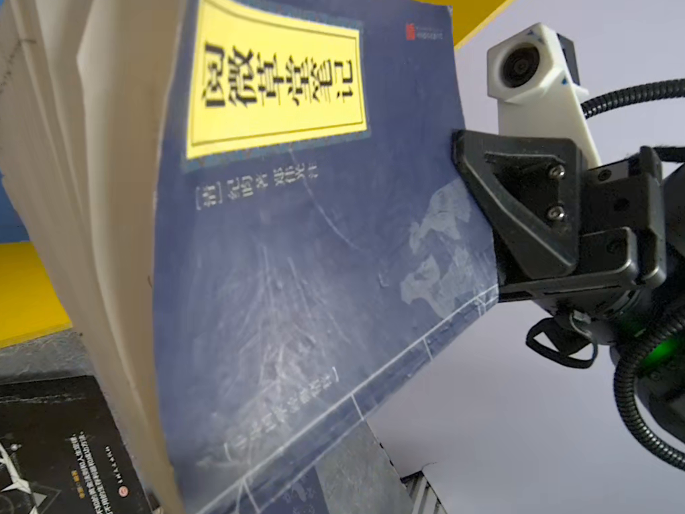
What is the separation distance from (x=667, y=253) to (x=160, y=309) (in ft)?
0.95

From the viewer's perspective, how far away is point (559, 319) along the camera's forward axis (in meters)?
0.29

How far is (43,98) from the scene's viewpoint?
0.280 ft

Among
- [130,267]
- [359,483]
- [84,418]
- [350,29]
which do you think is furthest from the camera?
[359,483]

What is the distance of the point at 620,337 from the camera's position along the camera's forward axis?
1.015 ft

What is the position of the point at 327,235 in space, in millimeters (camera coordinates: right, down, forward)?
(-6, -6, 140)

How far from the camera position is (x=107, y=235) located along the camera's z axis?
0.276ft

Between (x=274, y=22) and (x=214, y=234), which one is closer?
(x=214, y=234)

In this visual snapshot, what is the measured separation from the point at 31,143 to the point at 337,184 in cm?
8.7

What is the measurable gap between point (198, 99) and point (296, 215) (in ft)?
0.13

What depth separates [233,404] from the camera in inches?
3.81

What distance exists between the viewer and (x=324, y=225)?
14.0 centimetres

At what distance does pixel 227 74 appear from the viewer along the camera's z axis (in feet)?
0.36

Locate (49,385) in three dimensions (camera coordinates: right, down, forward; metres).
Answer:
(-0.202, 0.082, 0.274)

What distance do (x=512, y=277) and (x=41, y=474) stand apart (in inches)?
11.17

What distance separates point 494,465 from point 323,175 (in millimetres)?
700

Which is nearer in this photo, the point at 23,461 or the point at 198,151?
the point at 198,151

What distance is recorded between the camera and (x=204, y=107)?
10.2cm

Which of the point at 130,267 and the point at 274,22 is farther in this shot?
the point at 274,22

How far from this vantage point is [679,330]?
0.31 m

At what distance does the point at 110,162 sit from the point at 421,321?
0.411 ft

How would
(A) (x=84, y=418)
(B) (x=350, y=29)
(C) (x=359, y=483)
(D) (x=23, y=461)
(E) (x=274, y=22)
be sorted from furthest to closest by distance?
1. (C) (x=359, y=483)
2. (A) (x=84, y=418)
3. (D) (x=23, y=461)
4. (B) (x=350, y=29)
5. (E) (x=274, y=22)

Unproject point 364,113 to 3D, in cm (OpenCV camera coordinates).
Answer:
(0.6, -4.5, 16.5)
